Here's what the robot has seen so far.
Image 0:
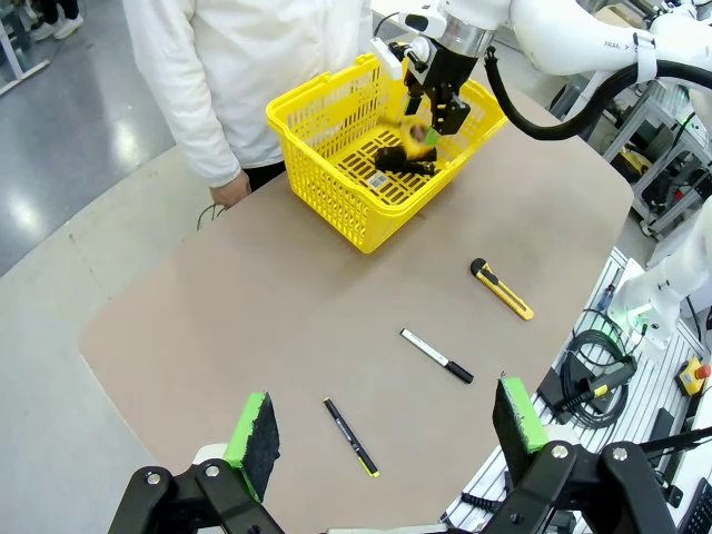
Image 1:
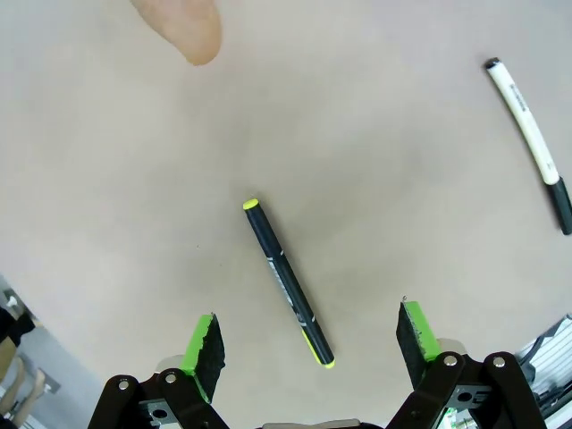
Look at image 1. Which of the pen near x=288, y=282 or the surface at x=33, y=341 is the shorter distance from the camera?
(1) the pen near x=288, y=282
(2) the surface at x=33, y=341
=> (1) the pen near x=288, y=282
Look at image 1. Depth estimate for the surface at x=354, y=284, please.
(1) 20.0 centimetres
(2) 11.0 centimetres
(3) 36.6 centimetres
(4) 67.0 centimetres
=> (1) 20.0 centimetres
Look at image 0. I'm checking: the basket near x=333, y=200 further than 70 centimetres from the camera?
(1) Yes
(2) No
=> (2) No
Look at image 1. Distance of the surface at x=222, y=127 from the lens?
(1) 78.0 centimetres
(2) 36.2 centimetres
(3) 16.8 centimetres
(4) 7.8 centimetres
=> (3) 16.8 centimetres
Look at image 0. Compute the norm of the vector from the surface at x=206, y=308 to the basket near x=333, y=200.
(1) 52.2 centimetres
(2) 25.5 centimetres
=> (2) 25.5 centimetres
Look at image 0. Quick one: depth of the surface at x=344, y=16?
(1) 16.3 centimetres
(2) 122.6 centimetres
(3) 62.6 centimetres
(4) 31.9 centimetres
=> (3) 62.6 centimetres
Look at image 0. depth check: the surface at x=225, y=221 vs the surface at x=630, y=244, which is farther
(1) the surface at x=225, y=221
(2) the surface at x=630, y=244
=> (2) the surface at x=630, y=244
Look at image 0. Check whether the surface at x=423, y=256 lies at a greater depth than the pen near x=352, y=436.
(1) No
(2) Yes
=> (2) Yes
